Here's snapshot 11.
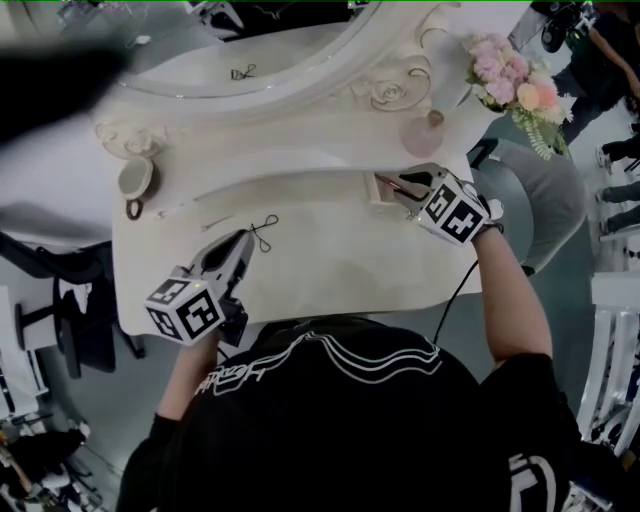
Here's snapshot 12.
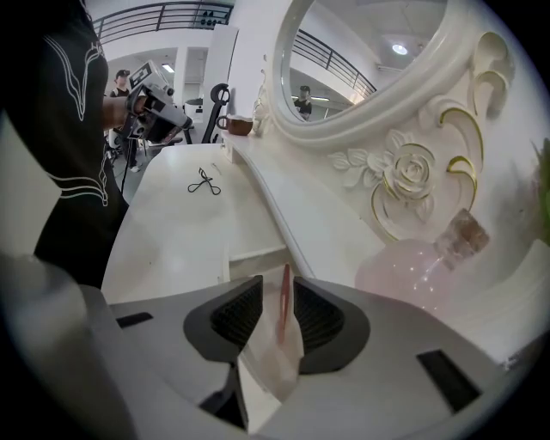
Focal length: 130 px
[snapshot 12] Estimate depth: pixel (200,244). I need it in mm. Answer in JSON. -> {"result_mm": 198}
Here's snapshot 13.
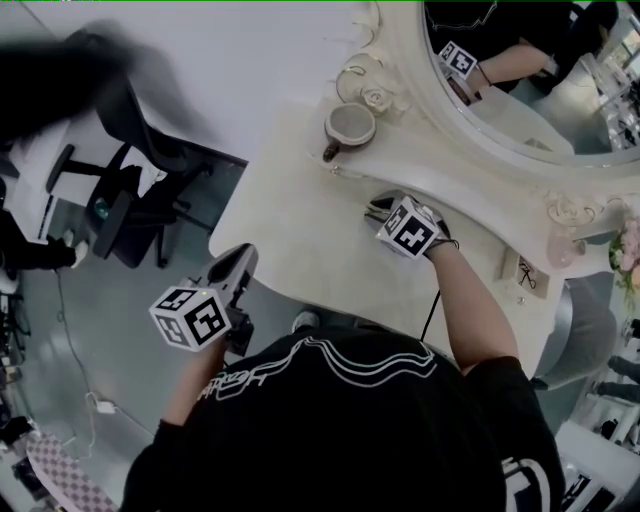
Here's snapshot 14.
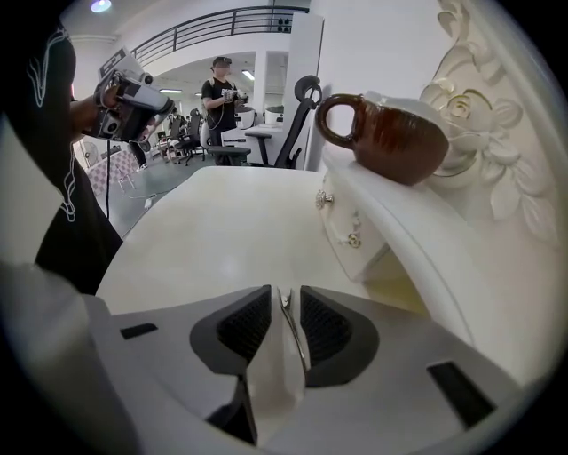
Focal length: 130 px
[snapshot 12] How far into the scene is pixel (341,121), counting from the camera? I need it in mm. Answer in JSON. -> {"result_mm": 163}
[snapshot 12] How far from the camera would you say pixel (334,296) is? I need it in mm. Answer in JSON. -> {"result_mm": 72}
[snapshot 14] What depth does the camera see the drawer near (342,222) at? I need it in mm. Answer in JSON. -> {"result_mm": 135}
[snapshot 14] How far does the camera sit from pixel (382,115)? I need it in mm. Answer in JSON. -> {"result_mm": 75}
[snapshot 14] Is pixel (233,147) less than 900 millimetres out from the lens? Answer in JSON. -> {"result": true}
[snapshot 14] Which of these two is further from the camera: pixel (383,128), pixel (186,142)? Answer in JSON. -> {"result": "pixel (186,142)"}
